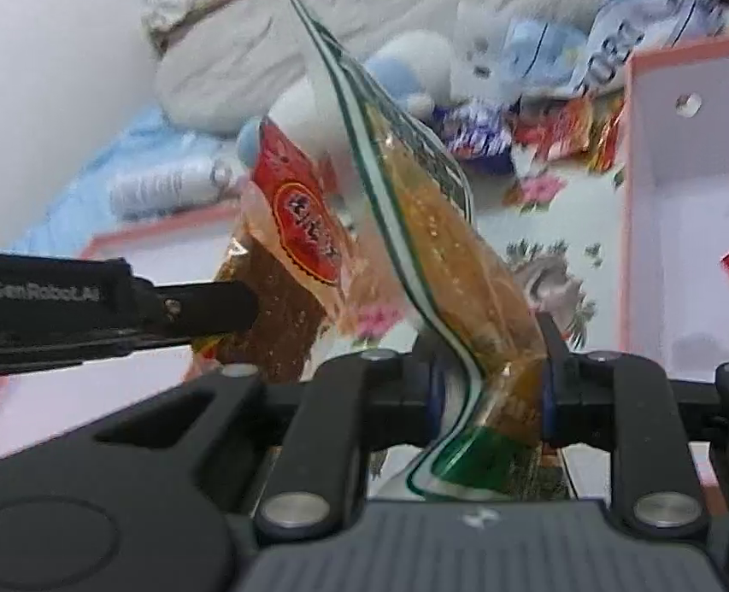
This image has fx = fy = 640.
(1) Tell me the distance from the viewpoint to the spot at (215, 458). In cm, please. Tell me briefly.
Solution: The spot at (215, 458) sits 7.7 centimeters from the camera.
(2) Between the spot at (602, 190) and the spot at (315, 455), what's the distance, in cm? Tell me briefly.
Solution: The spot at (315, 455) lies at a distance from the spot at (602, 190) of about 47.5 centimeters.
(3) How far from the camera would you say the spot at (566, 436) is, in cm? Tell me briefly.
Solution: The spot at (566, 436) sits 9.5 centimeters from the camera.
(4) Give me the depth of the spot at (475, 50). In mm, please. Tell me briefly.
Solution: From the viewpoint of this photo, the spot at (475, 50) is 653 millimeters away.
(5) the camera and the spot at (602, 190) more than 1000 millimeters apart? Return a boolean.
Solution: false
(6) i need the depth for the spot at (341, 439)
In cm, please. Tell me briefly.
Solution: The range from the camera to the spot at (341, 439) is 7.7 centimeters.
